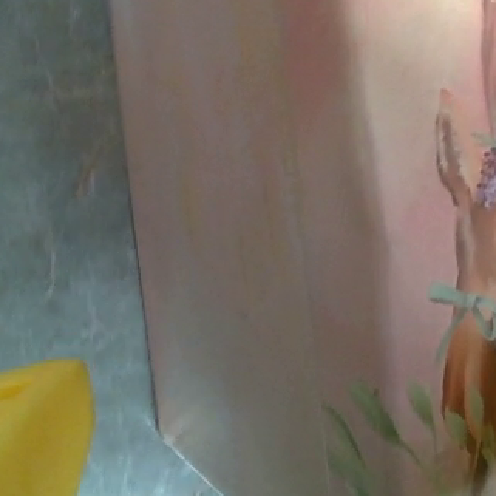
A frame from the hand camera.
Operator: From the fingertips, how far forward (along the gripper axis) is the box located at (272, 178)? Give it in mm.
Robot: 9 millimetres
